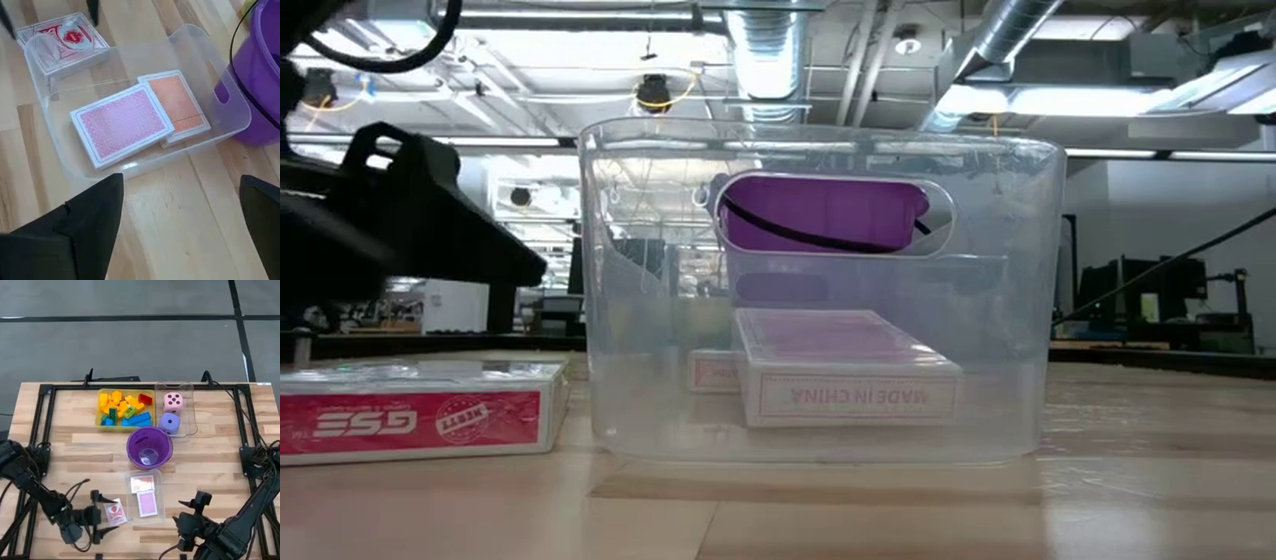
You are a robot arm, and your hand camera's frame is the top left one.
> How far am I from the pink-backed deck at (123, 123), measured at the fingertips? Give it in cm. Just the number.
16.5
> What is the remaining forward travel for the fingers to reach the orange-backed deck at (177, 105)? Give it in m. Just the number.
0.211
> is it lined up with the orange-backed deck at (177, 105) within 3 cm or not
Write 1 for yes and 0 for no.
1
